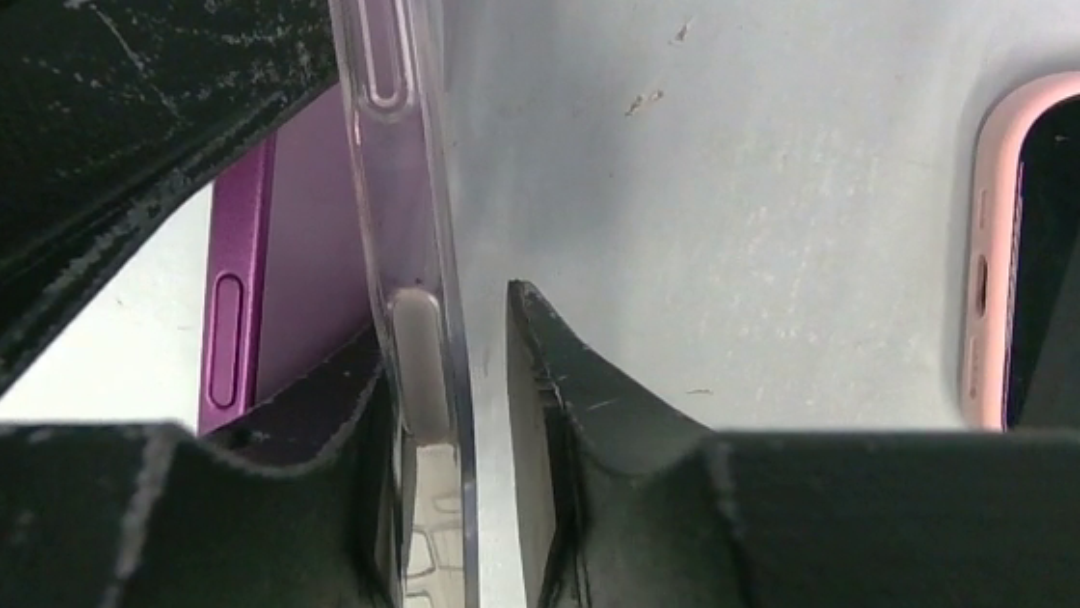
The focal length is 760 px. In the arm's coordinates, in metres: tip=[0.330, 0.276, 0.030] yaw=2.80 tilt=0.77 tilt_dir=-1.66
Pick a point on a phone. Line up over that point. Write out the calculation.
Phone: pixel (280, 228)
Where the gripper would land: (483, 280)
Error right in the image ≈ -0.009 m
Error up in the image ≈ 0.023 m
Image right, in the arm's axes = (cos(yaw), sin(yaw)) = (cos(2.80), sin(2.80)) = (-0.942, 0.335)
Image up, in the arm's axes = (-sin(yaw), cos(yaw)) = (-0.335, -0.942)
Move = error right · image right + error up · image up = -0.009 · (-0.942, 0.335) + 0.023 · (-0.335, -0.942) = (0.001, -0.025) m
New position = tip + move = (0.330, 0.276) + (0.001, -0.025) = (0.331, 0.251) m
Distance to move = √(0.001² + (-0.025)²) = 0.025 m
Already lined up (within 0.02 m)? 0.025 ≥ 0.02, so no
